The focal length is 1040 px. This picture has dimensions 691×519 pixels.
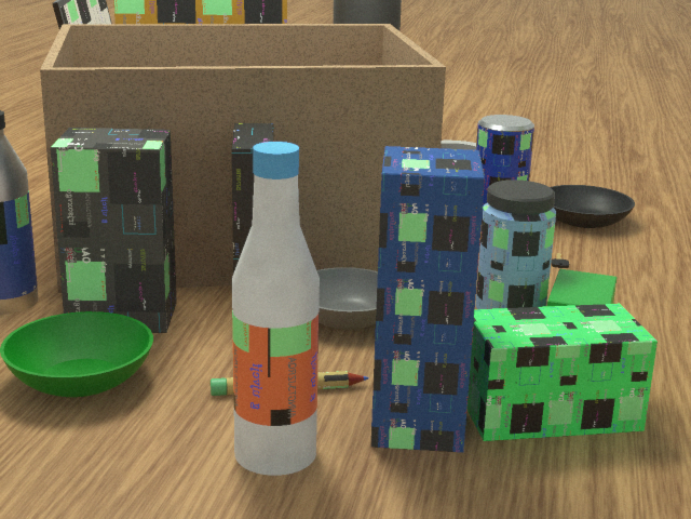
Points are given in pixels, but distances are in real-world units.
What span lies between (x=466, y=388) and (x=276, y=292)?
0.164 meters

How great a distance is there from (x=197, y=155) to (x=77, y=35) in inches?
11.34

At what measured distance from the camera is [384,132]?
40.38 inches

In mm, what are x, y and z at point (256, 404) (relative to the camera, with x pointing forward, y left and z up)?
(722, 62, -100)

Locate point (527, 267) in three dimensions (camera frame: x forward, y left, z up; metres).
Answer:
(0.960, -0.167, -0.007)

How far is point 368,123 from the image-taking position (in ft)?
3.345

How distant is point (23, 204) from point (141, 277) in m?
0.136

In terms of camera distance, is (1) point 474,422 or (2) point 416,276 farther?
(1) point 474,422

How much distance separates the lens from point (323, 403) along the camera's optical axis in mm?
838

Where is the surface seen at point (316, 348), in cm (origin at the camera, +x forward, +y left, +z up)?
(72.9, 2.0, -6.2)

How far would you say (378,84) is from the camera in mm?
1007

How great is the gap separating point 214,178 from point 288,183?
346 millimetres

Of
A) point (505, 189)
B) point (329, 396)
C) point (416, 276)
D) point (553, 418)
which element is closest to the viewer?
point (416, 276)

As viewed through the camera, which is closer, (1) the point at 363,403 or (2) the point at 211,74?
(1) the point at 363,403

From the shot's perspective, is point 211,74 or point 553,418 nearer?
point 553,418

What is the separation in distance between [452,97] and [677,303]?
0.916 metres

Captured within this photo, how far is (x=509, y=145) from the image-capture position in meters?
1.203

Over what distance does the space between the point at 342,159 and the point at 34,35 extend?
5.167 feet

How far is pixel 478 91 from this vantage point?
76.47 inches

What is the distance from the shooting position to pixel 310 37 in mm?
1230

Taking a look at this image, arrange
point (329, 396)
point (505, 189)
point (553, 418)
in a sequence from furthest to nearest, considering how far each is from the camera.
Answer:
point (505, 189) > point (329, 396) > point (553, 418)

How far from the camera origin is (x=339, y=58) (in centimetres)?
124.5

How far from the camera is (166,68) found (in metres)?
0.968
